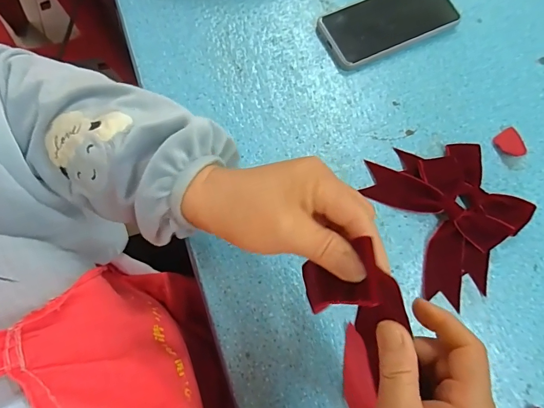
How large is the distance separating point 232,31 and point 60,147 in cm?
26.5

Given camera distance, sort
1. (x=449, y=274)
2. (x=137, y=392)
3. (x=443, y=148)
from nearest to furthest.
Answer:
(x=137, y=392)
(x=449, y=274)
(x=443, y=148)

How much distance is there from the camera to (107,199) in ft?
0.87

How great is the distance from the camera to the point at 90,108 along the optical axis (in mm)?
273

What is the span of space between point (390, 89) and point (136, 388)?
38.9cm

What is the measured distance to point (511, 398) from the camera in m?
0.34

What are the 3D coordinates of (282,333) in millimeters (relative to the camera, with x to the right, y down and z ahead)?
(9, 122, 352)

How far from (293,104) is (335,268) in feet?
0.82

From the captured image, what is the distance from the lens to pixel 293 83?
0.43 m

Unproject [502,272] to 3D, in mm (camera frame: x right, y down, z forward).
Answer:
(234, 70, 378)

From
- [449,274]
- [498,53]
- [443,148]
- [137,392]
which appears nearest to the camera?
[137,392]

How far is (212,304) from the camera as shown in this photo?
1.164ft

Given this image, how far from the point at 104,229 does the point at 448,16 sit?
1.541 feet

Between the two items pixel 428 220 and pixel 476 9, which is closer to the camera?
pixel 428 220

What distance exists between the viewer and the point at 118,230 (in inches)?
16.90

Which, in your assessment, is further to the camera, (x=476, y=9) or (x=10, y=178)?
(x=476, y=9)

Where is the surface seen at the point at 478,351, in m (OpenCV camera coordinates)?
(0.118, 0.084, 0.213)

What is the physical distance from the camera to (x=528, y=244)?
38.8cm

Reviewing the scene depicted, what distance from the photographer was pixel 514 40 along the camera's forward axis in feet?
1.51

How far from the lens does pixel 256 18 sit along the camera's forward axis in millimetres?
454

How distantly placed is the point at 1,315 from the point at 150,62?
0.32 meters

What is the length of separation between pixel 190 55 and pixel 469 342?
1.294 feet

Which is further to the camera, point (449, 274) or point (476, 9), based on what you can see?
point (476, 9)
